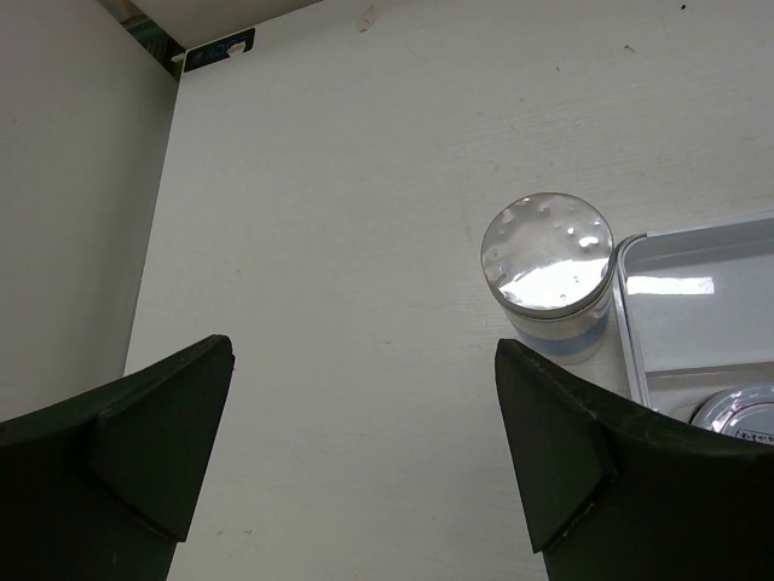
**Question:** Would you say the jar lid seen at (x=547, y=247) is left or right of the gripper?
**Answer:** Right.

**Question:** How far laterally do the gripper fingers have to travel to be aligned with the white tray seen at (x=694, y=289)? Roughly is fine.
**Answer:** Right by 211 millimeters.

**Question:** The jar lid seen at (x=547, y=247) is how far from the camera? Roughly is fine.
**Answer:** 210 millimeters.

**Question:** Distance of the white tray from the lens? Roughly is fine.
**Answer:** 307 millimeters.

